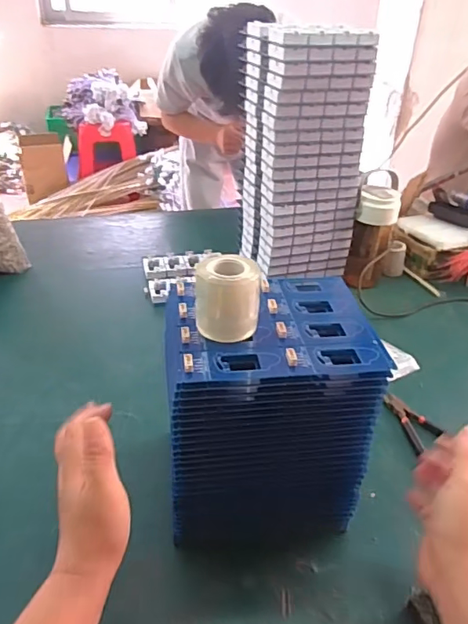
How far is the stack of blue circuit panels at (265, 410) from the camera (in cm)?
55.0
